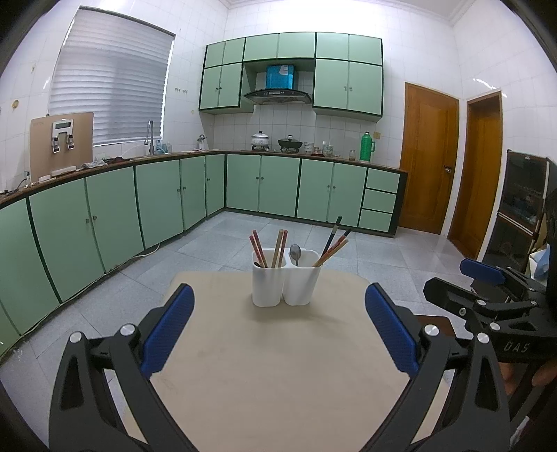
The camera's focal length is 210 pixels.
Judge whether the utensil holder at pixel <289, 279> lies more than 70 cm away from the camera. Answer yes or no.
no
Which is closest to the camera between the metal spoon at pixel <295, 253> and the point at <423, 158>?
the metal spoon at pixel <295, 253>
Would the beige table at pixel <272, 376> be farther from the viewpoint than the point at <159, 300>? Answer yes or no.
no
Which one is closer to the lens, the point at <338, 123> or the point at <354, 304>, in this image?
the point at <354, 304>
